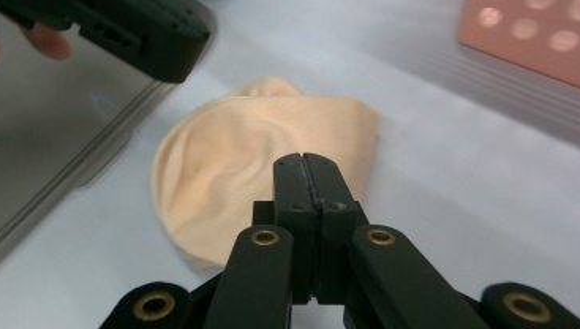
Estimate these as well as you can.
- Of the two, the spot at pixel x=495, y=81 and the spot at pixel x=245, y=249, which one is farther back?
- the spot at pixel x=495, y=81
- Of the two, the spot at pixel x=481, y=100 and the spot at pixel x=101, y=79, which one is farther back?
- the spot at pixel x=101, y=79
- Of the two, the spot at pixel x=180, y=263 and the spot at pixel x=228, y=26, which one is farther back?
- the spot at pixel x=228, y=26
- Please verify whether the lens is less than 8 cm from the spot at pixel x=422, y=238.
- no
